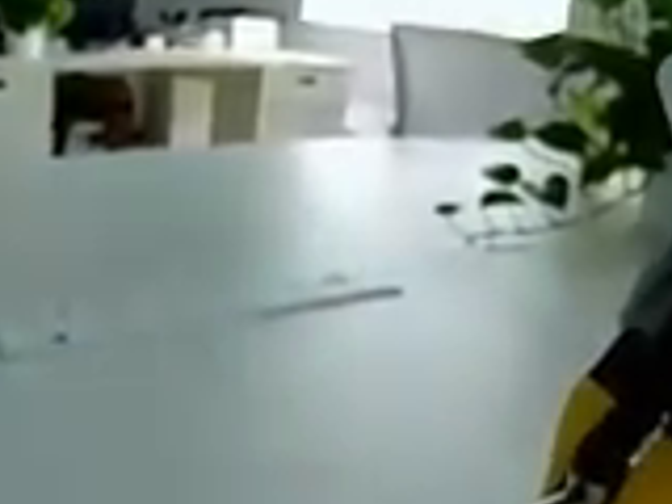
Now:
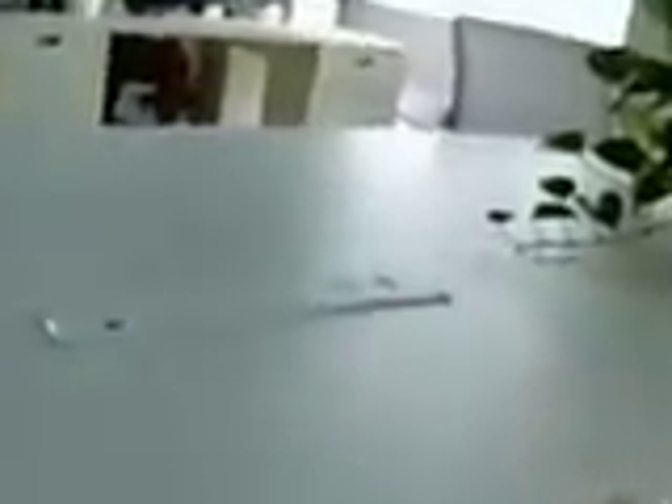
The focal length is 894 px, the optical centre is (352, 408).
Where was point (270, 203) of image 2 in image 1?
[218, 210]
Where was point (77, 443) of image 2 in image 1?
[30, 454]
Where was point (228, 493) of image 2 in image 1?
[184, 490]
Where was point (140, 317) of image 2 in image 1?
[90, 330]
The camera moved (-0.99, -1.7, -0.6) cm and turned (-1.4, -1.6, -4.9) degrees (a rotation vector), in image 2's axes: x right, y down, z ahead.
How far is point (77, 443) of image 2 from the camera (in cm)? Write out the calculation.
Match in image 1: (30, 454)
Lens distortion: too large to triangulate
Estimated depth ≈ 40.4 cm
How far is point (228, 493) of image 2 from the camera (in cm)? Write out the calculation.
Match in image 1: (184, 490)
Lens distortion: small
Corrected for the turn = (184, 490) rotated by (1.4, 1.6, 4.9) degrees = (205, 454)
Parallax in y = 454 - 493 = -39 px
Pixels from centre = 454 - 408 = 46 px
Depth = (focal length · move down - pixels from centre · move ahead) / parallax = (894 · (-1.7) - 46 · (-0.6)) / (-39) = (-1519.8 - (-27.6)) / (-39) = -1492.2 / (-39) = 38.3 cm
